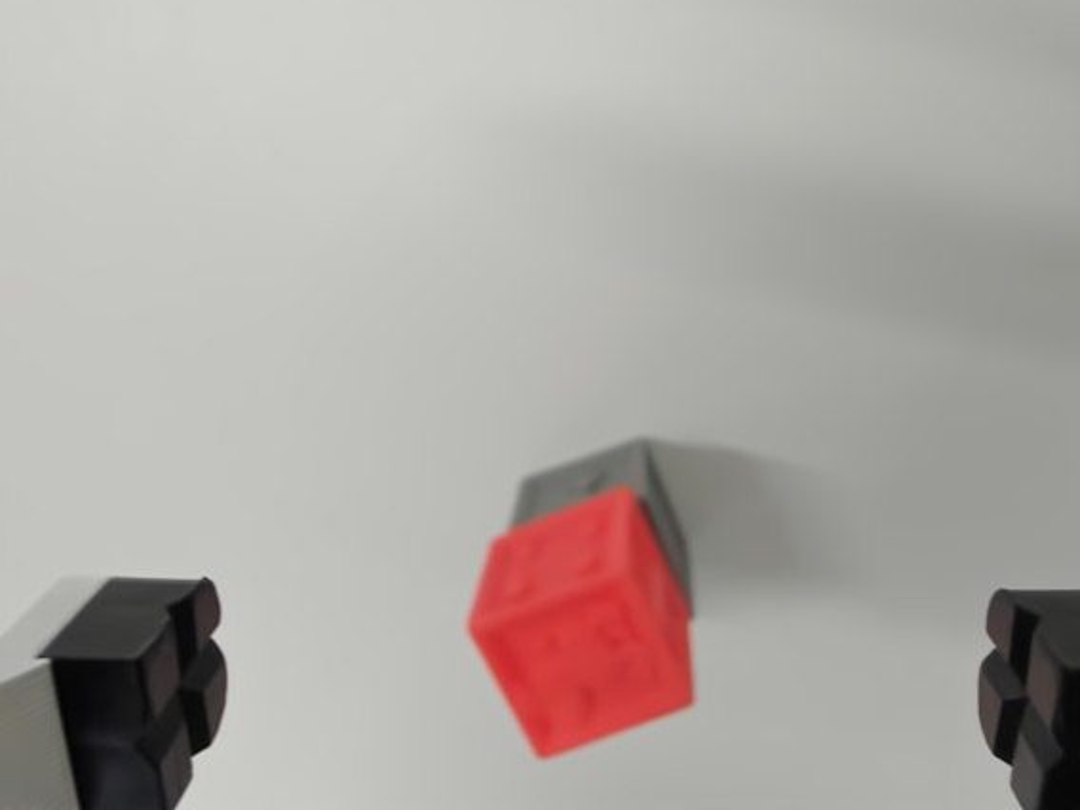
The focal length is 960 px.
1. In this image, is the small red plastic cube narrower than 3 centimetres?
No.
2. How far back from the lens is the small red plastic cube?
About 29.1 centimetres.
